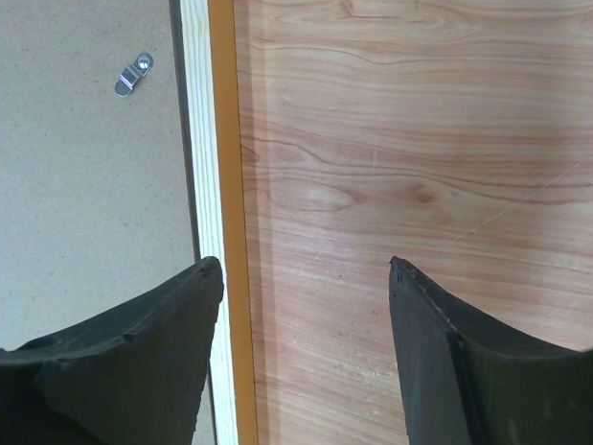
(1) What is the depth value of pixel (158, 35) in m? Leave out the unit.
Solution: 0.200
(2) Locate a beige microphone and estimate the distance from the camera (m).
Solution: no beige microphone in this image
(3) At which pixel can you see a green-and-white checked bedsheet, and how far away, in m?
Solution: green-and-white checked bedsheet not visible
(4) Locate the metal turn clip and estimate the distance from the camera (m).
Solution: (133, 74), 0.212 meters
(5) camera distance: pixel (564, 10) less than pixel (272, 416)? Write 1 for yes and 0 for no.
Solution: 1
